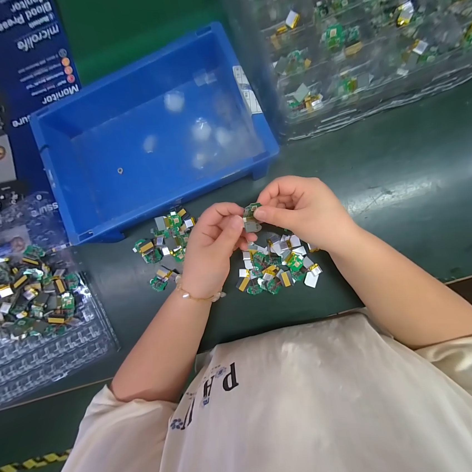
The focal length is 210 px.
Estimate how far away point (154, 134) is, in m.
0.278
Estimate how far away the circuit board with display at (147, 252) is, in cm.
33.5
